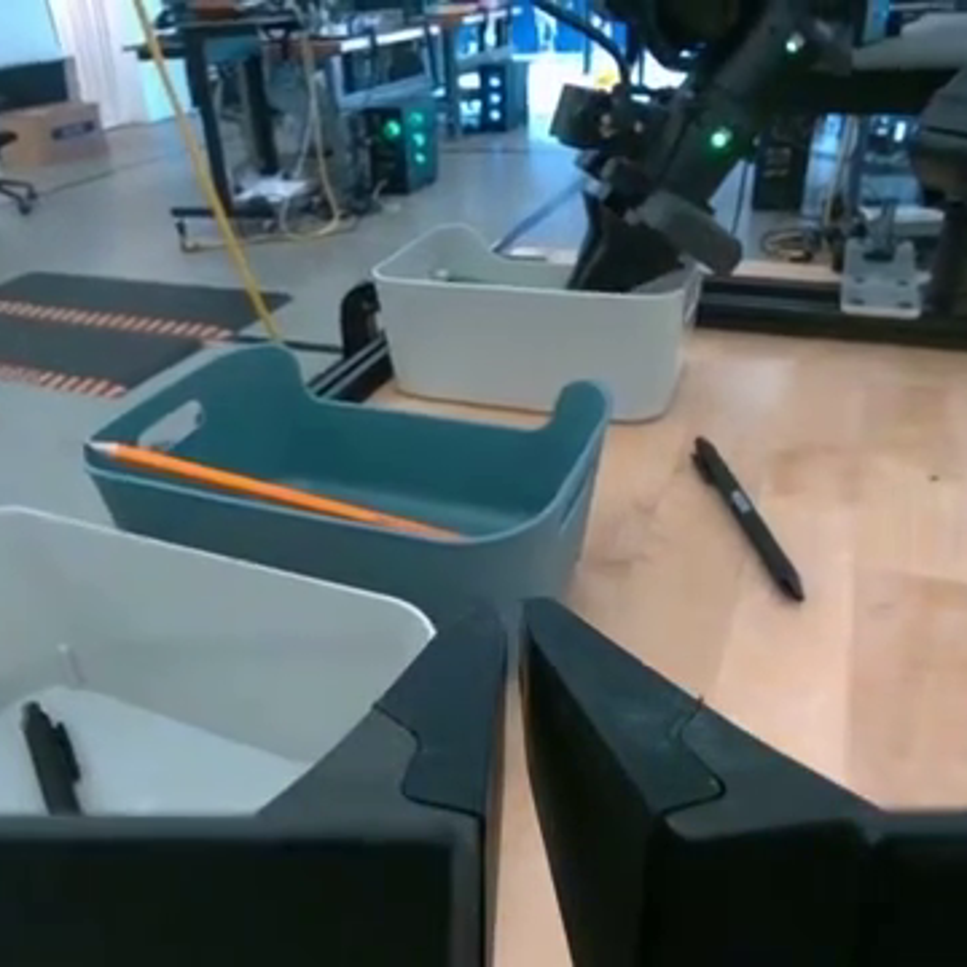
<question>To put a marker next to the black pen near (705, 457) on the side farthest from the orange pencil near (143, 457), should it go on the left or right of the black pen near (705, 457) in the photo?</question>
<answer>right</answer>
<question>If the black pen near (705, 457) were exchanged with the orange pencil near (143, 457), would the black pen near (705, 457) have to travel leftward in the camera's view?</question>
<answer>yes</answer>
